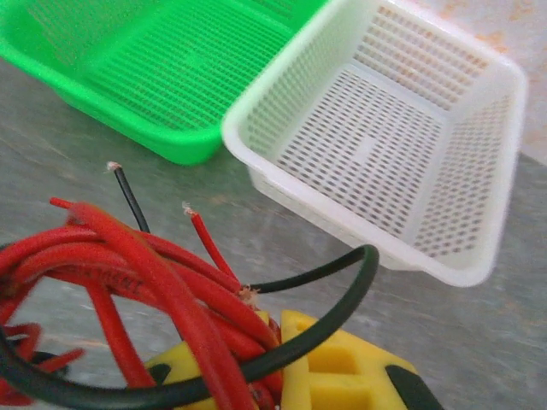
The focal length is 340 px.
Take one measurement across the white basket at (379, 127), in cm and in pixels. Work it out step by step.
Actual span ~ 26.6 cm
Edge pixels: (274, 60), (508, 198)
Span in the image = sqrt((508 - 274)**2 + (198 - 60)**2) = 272 px
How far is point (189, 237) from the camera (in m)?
0.35
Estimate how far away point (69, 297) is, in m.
0.30
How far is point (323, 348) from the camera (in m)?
0.07
